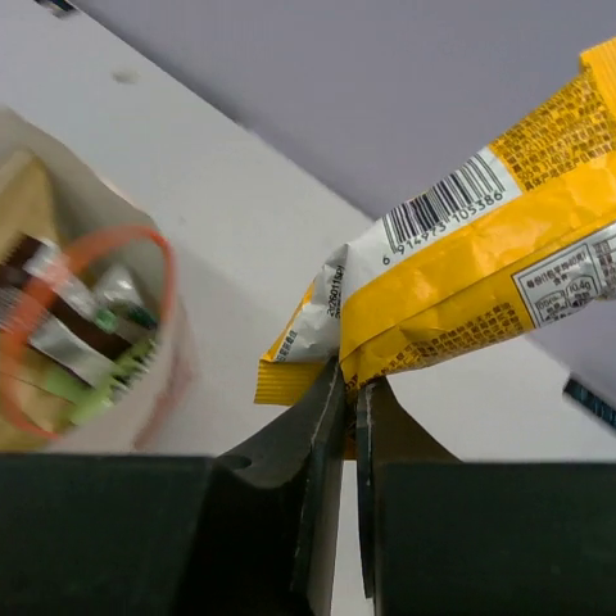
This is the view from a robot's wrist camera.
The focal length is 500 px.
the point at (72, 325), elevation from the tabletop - 20.8 cm
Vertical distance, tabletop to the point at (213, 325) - 0.0 cm
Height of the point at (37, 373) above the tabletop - 19.5 cm
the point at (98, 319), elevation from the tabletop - 20.1 cm
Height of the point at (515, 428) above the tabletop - 0.0 cm
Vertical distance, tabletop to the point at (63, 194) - 21.9 cm
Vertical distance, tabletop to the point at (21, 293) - 22.9 cm
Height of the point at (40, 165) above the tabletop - 23.2 cm
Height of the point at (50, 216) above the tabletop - 21.3 cm
